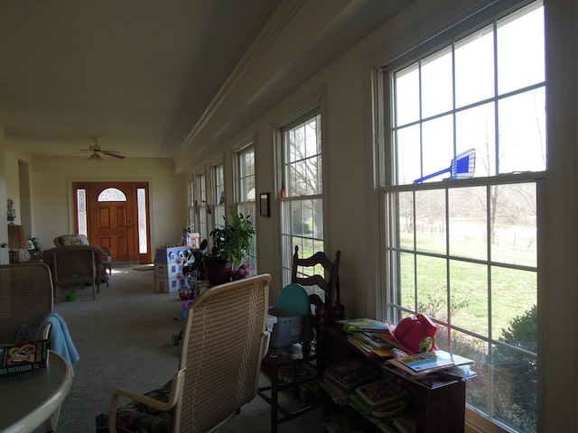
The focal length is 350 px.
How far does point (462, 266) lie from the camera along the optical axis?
1.64 metres

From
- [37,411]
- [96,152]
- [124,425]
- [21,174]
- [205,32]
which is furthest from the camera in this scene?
[21,174]

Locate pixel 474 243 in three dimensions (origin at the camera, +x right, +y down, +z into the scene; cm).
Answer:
(85, 12, 158)

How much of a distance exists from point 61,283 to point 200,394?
506cm

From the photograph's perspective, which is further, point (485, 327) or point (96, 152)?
point (96, 152)

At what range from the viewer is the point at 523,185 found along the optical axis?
1372 millimetres

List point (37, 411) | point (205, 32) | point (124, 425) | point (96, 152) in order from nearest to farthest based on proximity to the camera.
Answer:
point (37, 411) → point (124, 425) → point (205, 32) → point (96, 152)

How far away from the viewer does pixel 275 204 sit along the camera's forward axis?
363cm

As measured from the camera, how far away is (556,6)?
1192 mm

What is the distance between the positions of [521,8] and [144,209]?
31.3 feet

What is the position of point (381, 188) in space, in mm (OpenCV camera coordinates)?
(558, -171, 2086)

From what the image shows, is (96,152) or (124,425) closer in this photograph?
(124,425)

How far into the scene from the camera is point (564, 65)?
118 cm

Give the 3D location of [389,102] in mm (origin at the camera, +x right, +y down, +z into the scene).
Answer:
(601, -682, 2066)

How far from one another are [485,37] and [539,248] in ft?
3.08

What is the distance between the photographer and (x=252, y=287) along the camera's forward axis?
1.49 meters

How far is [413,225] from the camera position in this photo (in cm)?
193

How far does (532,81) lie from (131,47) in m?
2.97

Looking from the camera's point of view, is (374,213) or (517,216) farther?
(374,213)

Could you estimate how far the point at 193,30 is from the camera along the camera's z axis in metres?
2.70

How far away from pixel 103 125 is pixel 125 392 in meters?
5.41

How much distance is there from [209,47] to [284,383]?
2771 millimetres

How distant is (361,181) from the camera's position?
223 cm
